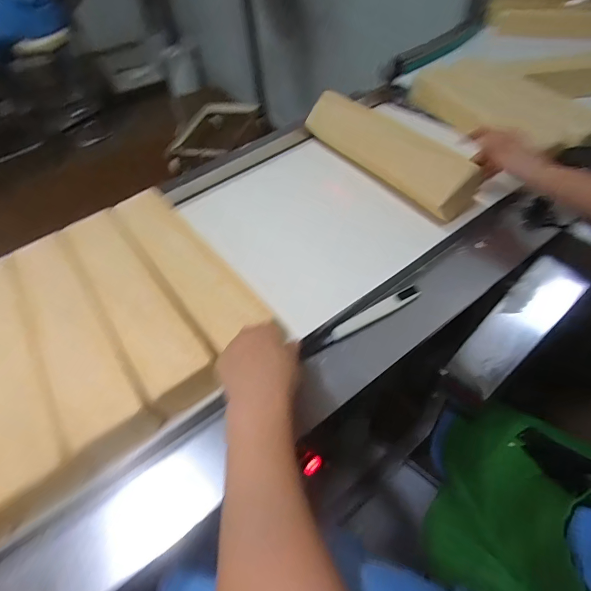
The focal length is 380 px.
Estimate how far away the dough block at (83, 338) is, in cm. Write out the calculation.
Edge pixels: (20, 250), (108, 431)
Real span ≈ 25.5 cm
Span in the image = √((108 − 20)² + (431 − 250)²) = 201 px
Depth = focal length × real span ÷ span in the image = 380 × 25.5 ÷ 201 = 48.2 cm
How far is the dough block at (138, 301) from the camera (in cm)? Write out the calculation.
Edge pixels: (93, 214), (192, 405)
Real span ≈ 28.3 cm
Span in the image = √((192 − 93)² + (405 − 214)²) = 215 px
Depth = focal length × real span ÷ span in the image = 380 × 28.3 ÷ 215 = 50.0 cm
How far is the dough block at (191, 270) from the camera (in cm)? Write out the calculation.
Edge pixels: (140, 192), (241, 329)
Real span ≈ 23.4 cm
Span in the image = √((241 − 140)² + (329 − 192)²) = 170 px
Depth = focal length × real span ÷ span in the image = 380 × 23.4 ÷ 170 = 52.3 cm
